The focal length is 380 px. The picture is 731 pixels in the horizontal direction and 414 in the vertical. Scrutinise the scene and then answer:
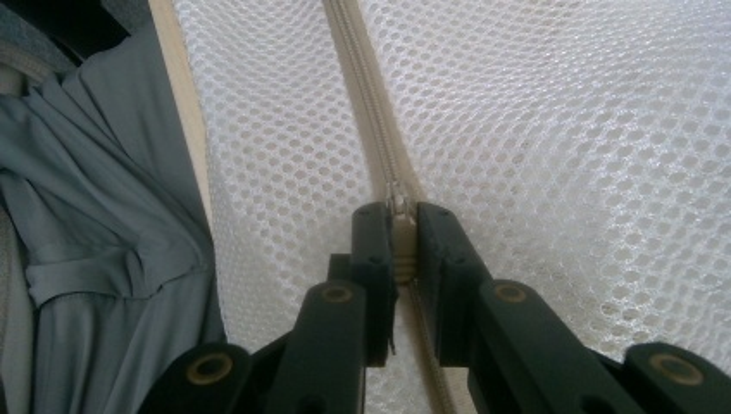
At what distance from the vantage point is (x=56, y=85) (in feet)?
0.79

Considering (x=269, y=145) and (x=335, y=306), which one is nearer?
(x=335, y=306)

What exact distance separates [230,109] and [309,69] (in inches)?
1.25

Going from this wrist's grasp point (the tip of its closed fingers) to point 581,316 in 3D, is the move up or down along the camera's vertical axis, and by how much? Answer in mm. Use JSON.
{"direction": "down", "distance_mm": 30}

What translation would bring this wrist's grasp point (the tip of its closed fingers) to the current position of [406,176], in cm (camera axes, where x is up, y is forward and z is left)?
(1.6, 0.4, -0.4)

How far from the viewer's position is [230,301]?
0.13 m

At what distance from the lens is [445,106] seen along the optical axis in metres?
0.13

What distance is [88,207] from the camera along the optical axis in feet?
0.72

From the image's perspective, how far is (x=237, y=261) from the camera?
0.423 feet

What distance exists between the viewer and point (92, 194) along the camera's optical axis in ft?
0.71

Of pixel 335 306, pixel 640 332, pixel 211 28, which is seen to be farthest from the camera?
pixel 211 28

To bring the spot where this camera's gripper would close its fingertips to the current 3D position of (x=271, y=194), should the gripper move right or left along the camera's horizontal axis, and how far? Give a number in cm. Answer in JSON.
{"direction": "left", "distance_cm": 4.0}

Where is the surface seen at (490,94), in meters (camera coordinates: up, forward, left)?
(0.040, 0.134, -0.045)

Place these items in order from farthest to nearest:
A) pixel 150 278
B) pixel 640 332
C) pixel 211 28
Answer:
1. pixel 150 278
2. pixel 211 28
3. pixel 640 332

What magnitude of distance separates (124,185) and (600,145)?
0.24m

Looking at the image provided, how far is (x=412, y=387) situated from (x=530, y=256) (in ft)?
0.20

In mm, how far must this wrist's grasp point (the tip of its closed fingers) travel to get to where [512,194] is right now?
44

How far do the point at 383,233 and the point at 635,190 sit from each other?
87 mm

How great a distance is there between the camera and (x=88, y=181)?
0.22 m

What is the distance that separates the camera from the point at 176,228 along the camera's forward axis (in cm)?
21.6

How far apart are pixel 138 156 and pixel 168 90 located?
0.04 metres

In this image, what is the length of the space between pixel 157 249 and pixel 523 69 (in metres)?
0.20

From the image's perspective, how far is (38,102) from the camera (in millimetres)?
239

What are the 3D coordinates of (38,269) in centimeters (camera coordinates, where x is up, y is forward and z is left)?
(-3.3, 19.1, 16.8)

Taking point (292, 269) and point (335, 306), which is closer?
point (335, 306)

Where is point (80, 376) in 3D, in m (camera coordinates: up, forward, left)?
(-0.090, 0.196, 0.150)

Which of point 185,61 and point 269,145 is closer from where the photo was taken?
point 269,145
